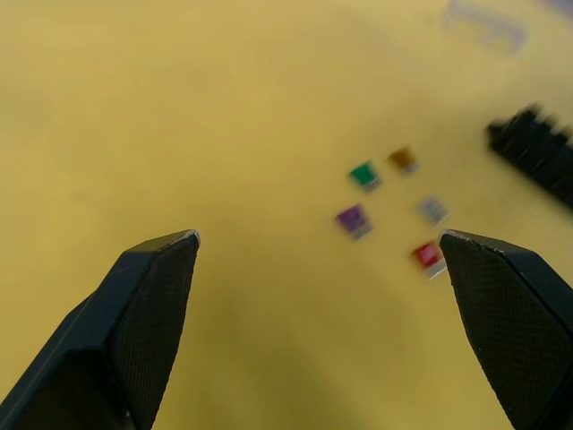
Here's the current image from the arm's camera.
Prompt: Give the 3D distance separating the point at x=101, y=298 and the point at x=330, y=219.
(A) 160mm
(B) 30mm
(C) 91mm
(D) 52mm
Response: A

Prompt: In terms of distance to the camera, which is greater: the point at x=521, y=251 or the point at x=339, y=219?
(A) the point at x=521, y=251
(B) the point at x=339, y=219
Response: B

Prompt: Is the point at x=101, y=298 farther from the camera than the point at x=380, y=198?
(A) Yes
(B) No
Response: B

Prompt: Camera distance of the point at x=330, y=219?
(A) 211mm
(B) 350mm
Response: A

